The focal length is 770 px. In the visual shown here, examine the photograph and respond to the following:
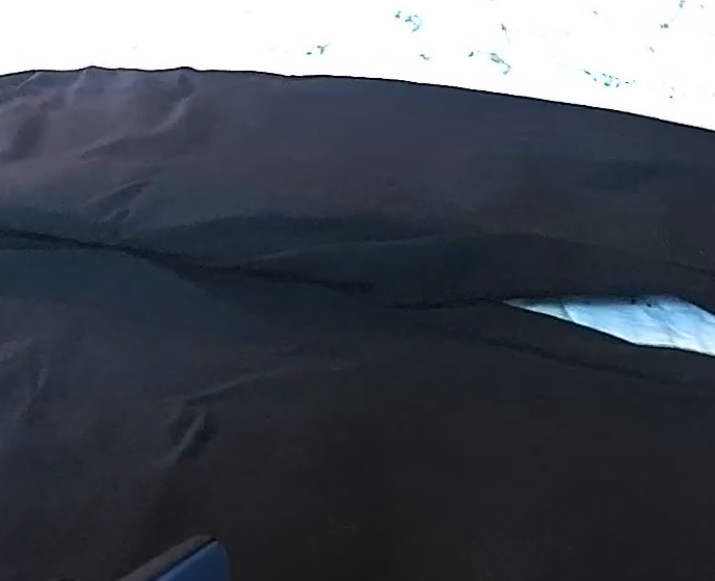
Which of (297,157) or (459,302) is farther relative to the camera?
(297,157)

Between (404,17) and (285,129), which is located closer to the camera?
(285,129)

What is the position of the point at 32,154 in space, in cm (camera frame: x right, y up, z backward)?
(-16.9, 7.2, -37.2)

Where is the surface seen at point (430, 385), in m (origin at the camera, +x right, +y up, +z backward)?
(0.023, -0.030, -0.248)

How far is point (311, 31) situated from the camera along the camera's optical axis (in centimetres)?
50.6

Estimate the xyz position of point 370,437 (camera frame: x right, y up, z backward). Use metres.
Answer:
(0.004, -0.044, -0.234)

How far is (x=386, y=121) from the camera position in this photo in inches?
14.93

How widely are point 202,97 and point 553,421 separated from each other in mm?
277

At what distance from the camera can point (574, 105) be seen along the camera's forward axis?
39.5 centimetres

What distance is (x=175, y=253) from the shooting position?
30.0cm

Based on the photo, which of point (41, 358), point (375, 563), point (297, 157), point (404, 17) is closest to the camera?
point (375, 563)

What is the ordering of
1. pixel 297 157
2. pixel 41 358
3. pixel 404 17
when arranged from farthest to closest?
pixel 404 17 → pixel 297 157 → pixel 41 358

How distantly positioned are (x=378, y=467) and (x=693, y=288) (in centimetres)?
14.0

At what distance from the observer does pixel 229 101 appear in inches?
16.01

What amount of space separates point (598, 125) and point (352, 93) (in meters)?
0.130

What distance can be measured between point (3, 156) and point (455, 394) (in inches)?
10.86

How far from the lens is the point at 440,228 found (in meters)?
0.290

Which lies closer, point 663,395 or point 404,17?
point 663,395

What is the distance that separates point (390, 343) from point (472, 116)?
0.164 m

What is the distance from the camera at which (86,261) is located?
30.3cm

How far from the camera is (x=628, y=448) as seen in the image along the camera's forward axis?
8.76 inches

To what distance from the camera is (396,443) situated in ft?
0.758

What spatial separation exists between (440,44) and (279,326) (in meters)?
0.281
